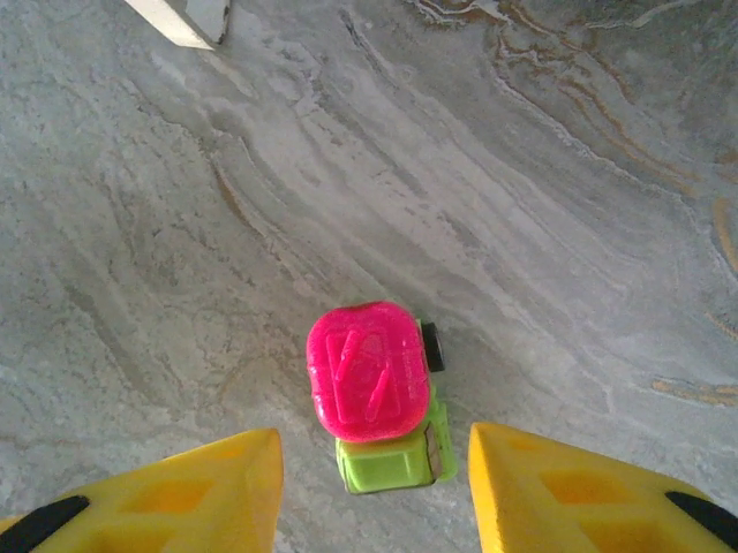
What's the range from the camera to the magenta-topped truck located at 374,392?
The camera is 9.2 cm from the magenta-topped truck located at 374,392.
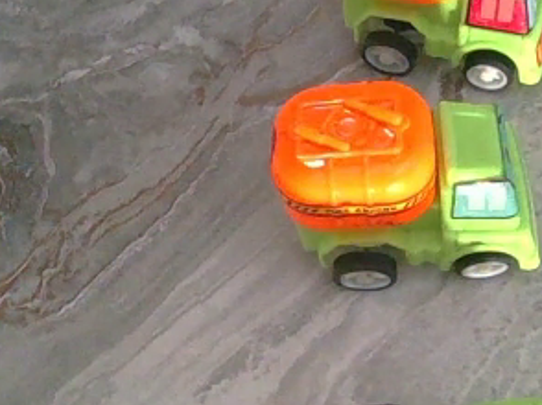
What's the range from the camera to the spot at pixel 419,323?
The camera is 14.5 cm from the spot at pixel 419,323.
